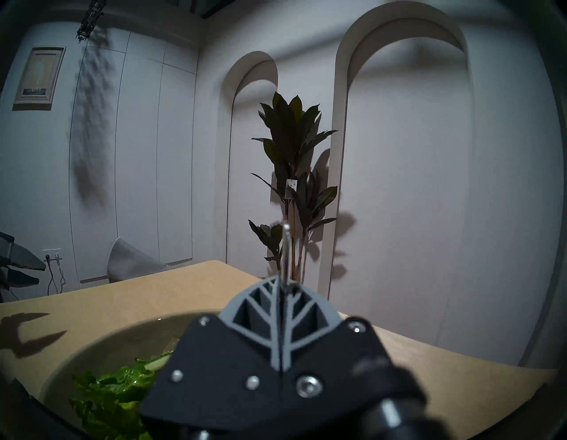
Input: Range to point (224,336) in millimetres? No need to be exact. Write numbers in words.
Output: seventy-two millimetres
Input: How far apart, point to point, are point (96,196) and point (74,308) in millimetres? No need to be exact. Write numbers in words.
Output: one thousand nine hundred eighty millimetres
Input: Given 240 millimetres, is point (74,308) nearer the camera than that? (yes/no)
Output: no
